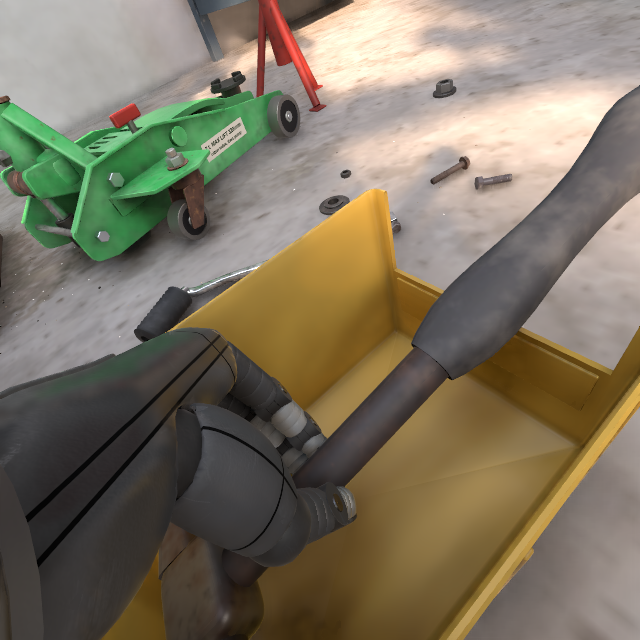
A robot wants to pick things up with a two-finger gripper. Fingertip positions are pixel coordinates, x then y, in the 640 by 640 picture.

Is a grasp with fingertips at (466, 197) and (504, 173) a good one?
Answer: No

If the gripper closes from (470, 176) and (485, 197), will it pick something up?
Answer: Yes

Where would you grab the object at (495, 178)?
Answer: [[483, 173], [488, 198]]

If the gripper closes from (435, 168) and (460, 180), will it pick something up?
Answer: Yes

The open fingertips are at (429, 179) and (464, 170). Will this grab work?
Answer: No

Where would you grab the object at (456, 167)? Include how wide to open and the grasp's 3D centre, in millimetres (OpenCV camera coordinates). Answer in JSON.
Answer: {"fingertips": [[438, 165], [462, 182]], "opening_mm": 56, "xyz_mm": [155, -175, 417]}

